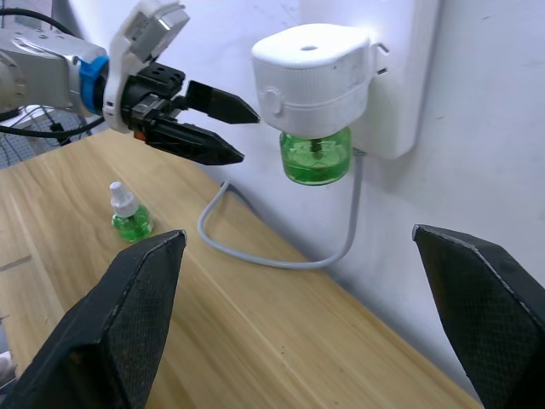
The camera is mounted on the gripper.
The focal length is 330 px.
distance camera to point (380, 336): 32.6 centimetres
closer: point (412, 368) or point (430, 170): Point (430, 170)
camera-to-point (271, 360) distance: 31.4 centimetres
